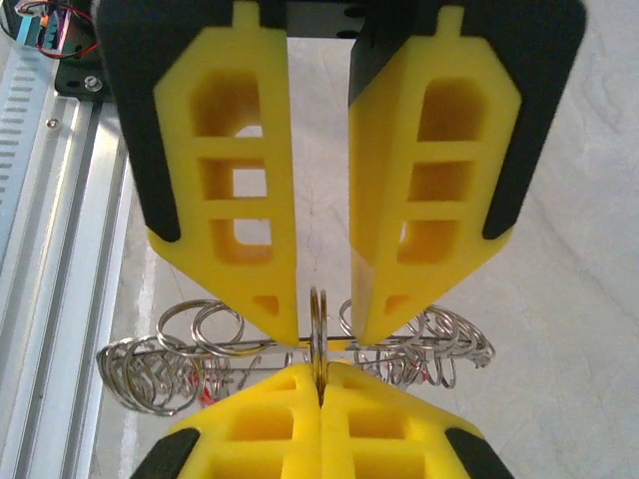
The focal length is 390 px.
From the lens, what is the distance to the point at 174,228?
0.219 ft

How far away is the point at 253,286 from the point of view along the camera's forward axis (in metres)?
0.074

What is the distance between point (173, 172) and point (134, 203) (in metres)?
0.294

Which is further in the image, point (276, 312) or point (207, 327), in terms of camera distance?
point (207, 327)

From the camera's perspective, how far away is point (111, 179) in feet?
1.084

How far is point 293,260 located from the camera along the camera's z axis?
7.2cm

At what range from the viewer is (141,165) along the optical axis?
0.200 ft

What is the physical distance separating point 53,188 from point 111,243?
0.234 feet

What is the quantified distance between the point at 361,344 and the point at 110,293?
0.900 ft

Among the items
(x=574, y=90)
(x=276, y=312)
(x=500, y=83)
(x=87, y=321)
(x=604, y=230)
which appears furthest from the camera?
(x=574, y=90)

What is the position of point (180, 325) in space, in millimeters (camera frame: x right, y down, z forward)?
(-103, 65, 300)

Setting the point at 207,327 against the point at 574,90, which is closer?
the point at 207,327

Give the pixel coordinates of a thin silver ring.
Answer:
[320, 344]

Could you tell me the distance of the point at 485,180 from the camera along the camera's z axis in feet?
0.215

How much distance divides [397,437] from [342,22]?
9.2 cm

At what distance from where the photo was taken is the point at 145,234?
0.319 m

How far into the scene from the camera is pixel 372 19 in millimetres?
81

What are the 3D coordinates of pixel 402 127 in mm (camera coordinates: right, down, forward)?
(14, -18, 60)
